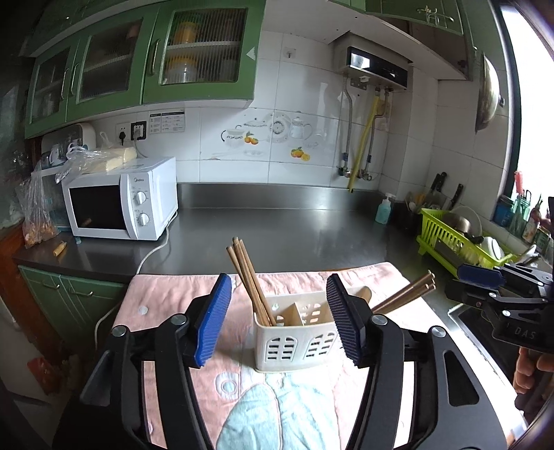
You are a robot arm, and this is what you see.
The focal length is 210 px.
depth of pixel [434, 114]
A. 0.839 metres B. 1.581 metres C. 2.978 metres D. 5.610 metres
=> A. 0.839 metres
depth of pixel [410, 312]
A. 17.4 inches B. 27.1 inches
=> A. 17.4 inches
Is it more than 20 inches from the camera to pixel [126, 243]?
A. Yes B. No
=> A. Yes
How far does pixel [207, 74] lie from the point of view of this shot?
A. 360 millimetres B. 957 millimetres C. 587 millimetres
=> C. 587 millimetres
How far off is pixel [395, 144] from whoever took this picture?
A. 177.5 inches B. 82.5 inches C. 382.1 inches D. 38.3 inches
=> D. 38.3 inches
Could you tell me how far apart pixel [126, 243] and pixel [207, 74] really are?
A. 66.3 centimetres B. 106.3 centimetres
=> A. 66.3 centimetres
